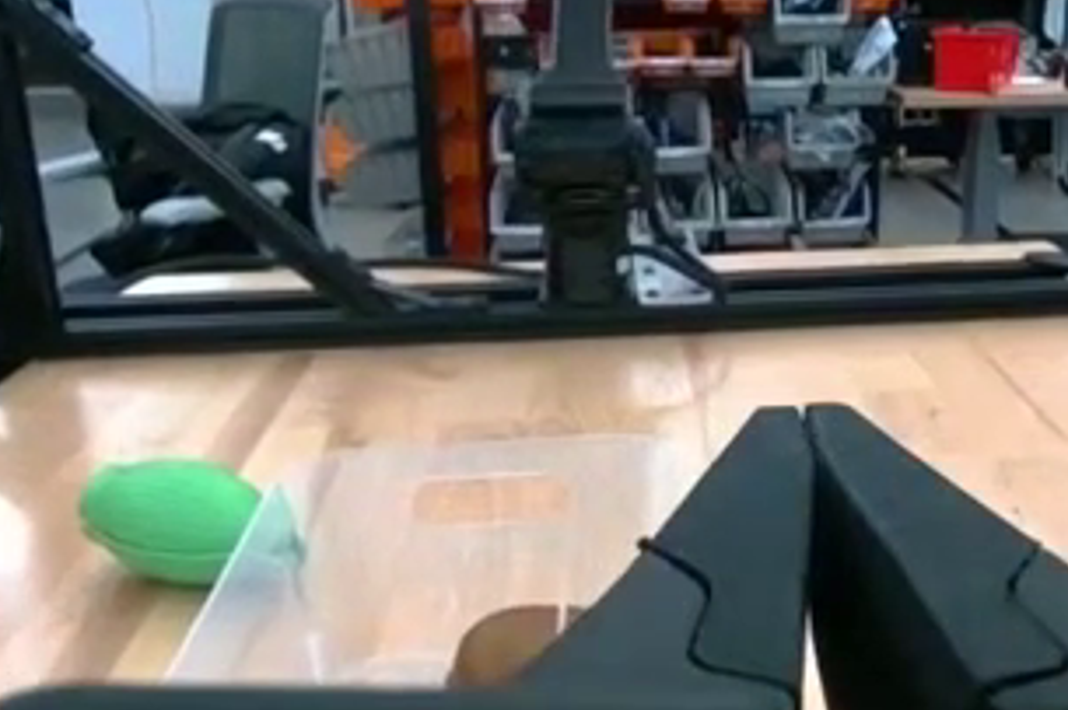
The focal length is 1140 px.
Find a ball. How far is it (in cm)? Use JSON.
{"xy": [166, 512], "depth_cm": 44.7}
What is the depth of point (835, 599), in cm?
8.6
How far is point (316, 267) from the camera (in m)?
0.720
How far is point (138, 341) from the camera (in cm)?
71.8
